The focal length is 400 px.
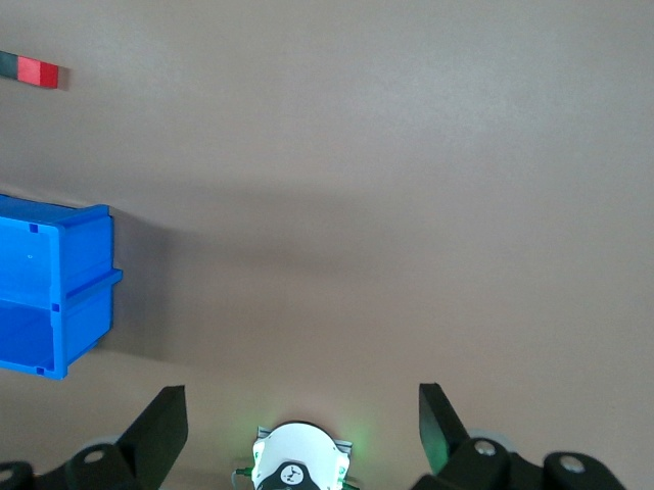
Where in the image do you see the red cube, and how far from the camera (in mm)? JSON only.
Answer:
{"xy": [42, 72], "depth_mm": 620}

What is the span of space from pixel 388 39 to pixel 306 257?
0.358m

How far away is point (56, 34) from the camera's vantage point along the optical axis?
0.622 metres

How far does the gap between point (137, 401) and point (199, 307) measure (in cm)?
26.7

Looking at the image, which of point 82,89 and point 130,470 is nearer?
point 130,470

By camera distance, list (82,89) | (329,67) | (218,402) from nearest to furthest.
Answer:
(329,67) → (82,89) → (218,402)

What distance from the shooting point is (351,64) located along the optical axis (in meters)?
0.583

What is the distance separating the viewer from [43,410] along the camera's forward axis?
837 mm

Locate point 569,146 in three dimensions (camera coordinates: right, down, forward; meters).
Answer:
(0.353, -0.147, 0.576)

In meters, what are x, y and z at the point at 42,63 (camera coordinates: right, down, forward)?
(-0.451, -0.287, 0.615)

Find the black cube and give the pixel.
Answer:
[9, 66]

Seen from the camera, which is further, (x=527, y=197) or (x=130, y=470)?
(x=527, y=197)

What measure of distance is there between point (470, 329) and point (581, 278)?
0.627 ft

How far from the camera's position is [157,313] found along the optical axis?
73.8 centimetres

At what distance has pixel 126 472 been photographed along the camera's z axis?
0.096 m

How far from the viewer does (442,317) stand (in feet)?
2.202

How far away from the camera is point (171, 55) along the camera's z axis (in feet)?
2.003

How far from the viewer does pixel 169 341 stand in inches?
29.58

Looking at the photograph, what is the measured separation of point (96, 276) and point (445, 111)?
2.048 feet
